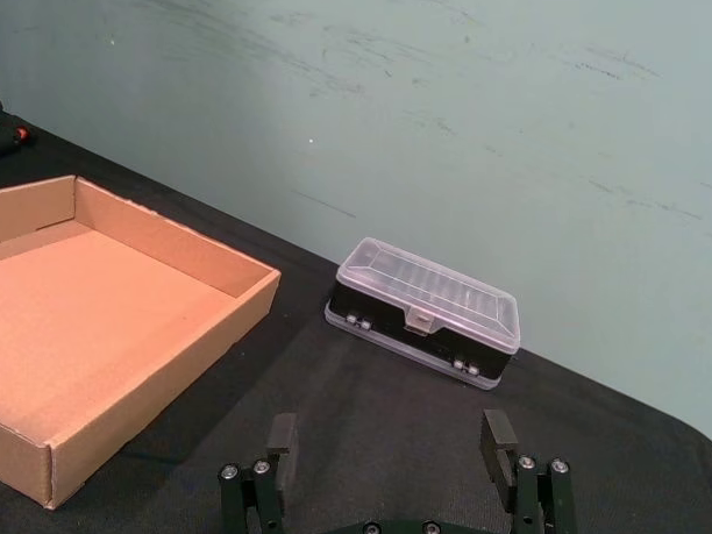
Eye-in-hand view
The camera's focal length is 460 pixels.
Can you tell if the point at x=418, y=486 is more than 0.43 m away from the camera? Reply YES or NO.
NO.
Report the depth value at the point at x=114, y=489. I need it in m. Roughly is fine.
0.21
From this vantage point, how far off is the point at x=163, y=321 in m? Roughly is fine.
0.32
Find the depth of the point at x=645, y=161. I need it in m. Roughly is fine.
0.58
